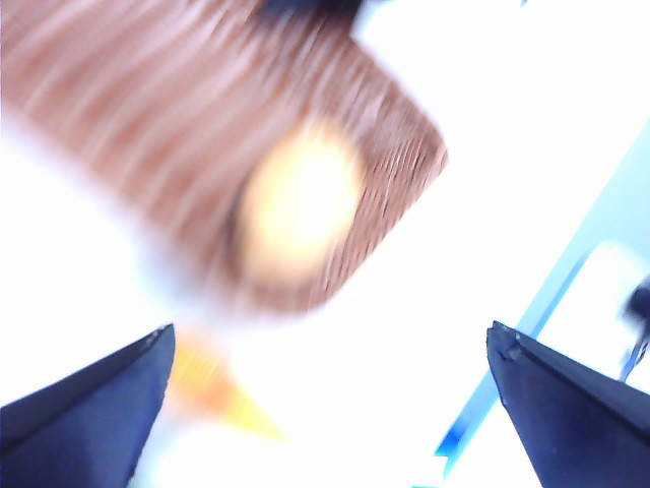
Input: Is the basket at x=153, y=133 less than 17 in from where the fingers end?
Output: Yep.
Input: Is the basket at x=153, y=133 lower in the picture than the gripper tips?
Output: Nope.
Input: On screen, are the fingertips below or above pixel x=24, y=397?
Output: Above.
